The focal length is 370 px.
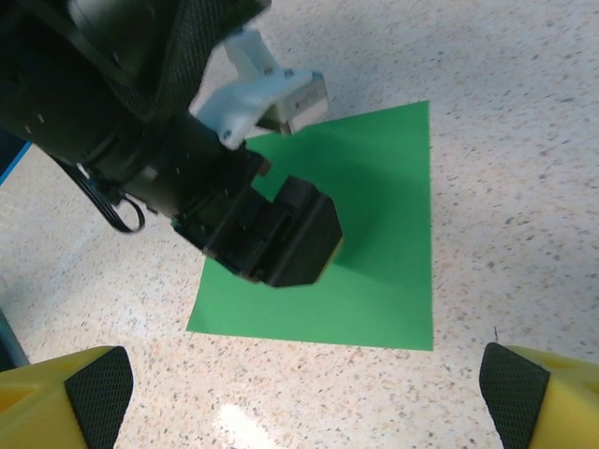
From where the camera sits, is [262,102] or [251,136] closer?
[262,102]

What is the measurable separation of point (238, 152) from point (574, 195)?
203 mm

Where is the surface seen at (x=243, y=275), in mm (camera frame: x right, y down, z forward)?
(-29, 24, 188)

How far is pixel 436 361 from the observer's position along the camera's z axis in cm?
21.8

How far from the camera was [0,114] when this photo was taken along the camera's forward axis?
5.14 inches

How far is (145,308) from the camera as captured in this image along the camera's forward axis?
342mm

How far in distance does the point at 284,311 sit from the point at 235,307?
4.7 centimetres

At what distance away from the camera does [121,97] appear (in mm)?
134

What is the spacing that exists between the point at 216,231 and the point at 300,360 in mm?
121

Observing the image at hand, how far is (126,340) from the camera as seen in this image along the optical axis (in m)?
0.336

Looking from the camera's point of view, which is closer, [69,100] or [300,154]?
[69,100]

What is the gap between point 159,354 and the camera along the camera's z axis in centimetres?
31.3

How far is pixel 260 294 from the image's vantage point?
292 millimetres

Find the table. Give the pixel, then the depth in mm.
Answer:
[524,140], 247 mm

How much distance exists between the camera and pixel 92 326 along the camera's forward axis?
36.6 centimetres

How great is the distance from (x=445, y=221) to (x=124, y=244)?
324mm

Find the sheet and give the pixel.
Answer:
[384, 235]

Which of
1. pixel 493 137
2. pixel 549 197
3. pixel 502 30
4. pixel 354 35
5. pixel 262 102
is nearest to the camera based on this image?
pixel 262 102

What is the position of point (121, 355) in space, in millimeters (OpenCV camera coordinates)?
(-44, 31, 90)
